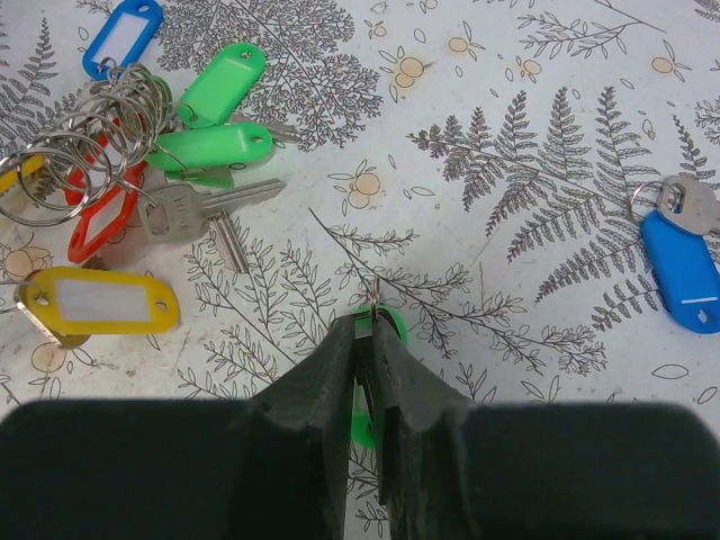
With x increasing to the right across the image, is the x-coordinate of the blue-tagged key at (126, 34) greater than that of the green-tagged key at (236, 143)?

no

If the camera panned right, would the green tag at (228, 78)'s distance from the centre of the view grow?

yes

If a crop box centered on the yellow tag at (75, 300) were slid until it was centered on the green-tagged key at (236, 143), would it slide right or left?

right

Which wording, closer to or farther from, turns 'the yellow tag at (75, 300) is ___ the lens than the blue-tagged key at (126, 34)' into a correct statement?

closer to

